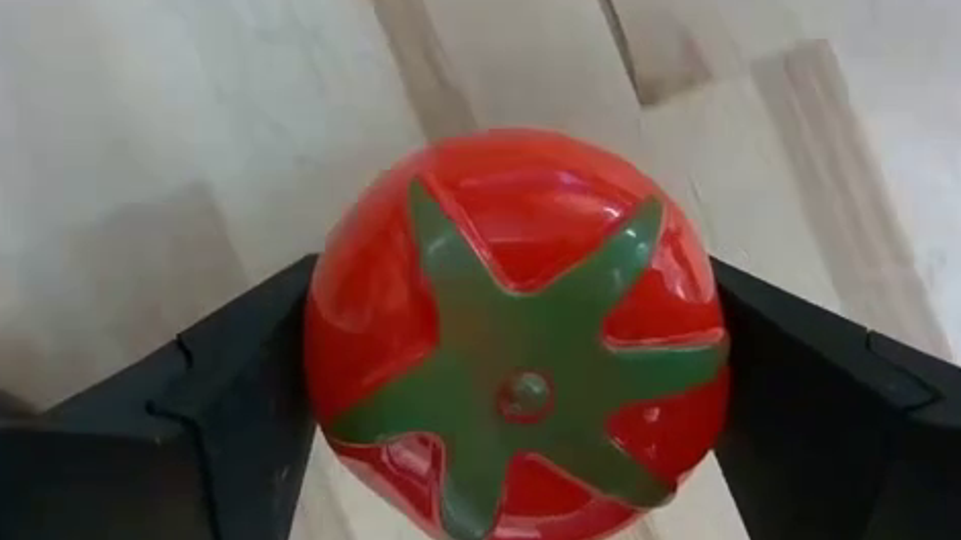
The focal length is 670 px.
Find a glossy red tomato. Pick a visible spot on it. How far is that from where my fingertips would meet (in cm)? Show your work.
Where the fingertips would meet: at (518, 288), depth ≈ 10.9 cm
Glossy red tomato: at (518, 342), depth ≈ 7.4 cm
Ahead = object depth - fingertip depth = 7.4 - 10.9 = -3.5 cm
Right of the fingertips ≈ -0.3 cm
Down from the fingertips ≈ 0.0 cm
Straight-line distance = √(ahead² + right² + down²) = √((-3.5)² + (-0.3)² + 0.0²) = 3.5 cm
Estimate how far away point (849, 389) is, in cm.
6.5
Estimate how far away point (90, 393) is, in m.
0.064
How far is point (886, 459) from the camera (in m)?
0.061
